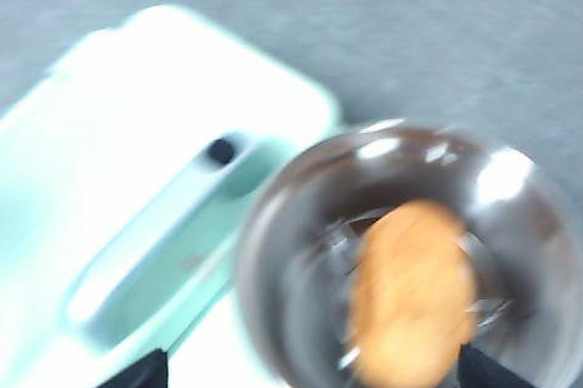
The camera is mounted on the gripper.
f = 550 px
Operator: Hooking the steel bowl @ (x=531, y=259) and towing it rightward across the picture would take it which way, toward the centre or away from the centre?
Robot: Away from the centre.
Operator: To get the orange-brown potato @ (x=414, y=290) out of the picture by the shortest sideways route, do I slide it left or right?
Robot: Right.
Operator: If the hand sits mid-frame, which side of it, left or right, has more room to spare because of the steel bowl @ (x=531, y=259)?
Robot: Left.
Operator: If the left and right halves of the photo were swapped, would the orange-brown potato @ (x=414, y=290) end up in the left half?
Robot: Yes.
